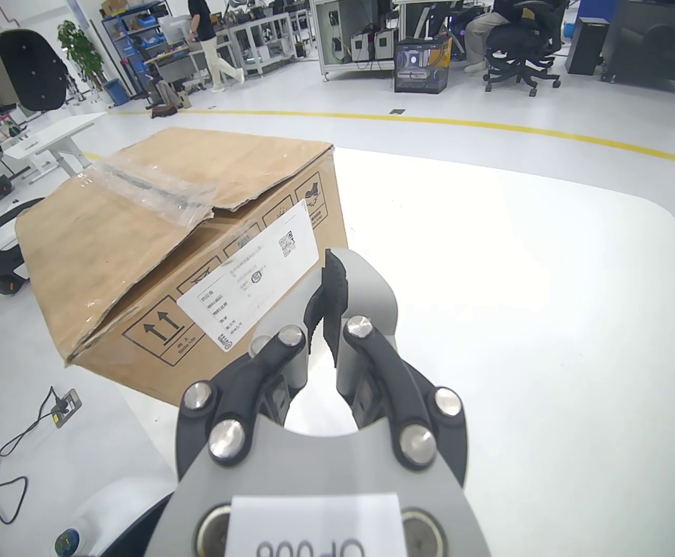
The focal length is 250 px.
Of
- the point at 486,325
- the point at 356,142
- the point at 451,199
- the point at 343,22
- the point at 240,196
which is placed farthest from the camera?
the point at 343,22

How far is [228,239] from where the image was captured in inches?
6.92

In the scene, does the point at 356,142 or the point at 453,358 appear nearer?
the point at 453,358

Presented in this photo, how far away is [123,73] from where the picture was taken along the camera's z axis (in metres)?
4.359

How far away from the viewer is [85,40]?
4.151 metres

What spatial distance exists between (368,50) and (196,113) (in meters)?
2.418

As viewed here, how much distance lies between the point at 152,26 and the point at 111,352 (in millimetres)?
6600

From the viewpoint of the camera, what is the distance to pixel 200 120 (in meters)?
3.138

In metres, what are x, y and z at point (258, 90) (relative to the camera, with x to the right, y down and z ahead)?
(-1.042, -2.556, 3.556)

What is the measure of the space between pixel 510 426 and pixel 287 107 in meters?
3.386

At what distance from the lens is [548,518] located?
156 mm

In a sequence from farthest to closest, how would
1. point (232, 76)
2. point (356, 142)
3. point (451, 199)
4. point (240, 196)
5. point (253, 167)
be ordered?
point (232, 76) → point (356, 142) → point (451, 199) → point (253, 167) → point (240, 196)

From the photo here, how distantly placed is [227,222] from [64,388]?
144.1 cm

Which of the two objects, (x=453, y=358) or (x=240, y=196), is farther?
(x=453, y=358)

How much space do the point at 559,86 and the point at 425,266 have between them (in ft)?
10.819

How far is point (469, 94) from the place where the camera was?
7.574ft

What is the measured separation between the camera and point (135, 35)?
4090 millimetres

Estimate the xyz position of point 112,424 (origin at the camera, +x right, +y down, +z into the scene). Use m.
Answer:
(-0.800, 0.573, 0.868)

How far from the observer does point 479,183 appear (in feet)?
1.350

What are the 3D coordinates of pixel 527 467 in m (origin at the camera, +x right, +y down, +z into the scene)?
(0.153, 0.154, 0.179)

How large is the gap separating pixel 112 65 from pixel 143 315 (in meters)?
6.883

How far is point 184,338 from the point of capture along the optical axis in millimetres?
175

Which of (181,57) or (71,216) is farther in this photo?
(181,57)
